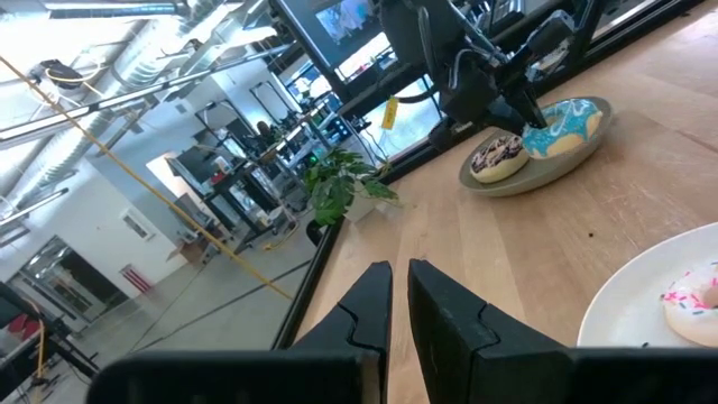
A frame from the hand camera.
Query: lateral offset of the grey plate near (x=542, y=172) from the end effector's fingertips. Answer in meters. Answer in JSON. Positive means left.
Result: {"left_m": -0.18}
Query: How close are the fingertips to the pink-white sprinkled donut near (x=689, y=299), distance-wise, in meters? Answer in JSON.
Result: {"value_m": 0.20}
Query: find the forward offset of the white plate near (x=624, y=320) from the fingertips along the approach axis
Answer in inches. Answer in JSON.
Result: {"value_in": 4}
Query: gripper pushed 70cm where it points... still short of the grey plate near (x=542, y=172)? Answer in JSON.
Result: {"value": false}
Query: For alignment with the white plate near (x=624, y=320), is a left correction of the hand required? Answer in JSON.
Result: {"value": false}
